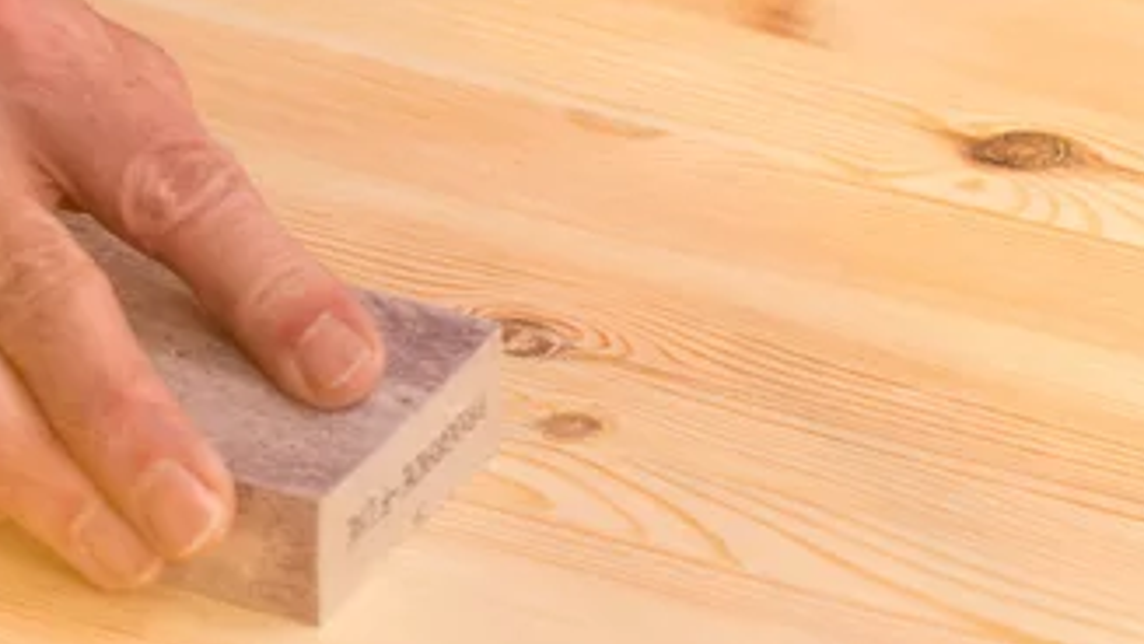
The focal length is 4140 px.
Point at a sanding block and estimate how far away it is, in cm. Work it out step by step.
Position in the image: (309, 449)
Opposite edges: (64, 218), (442, 502)
Size in the image = √((442 - 64)² + (502 - 218)²) = 473 px
True size ≈ 8.5 cm
Distance from the camera = focal length × true size / size in the image = 4140 × 8.5 / 473 = 74.4 cm
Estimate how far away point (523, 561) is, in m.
0.756
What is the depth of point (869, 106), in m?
0.881
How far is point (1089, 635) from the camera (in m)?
0.737
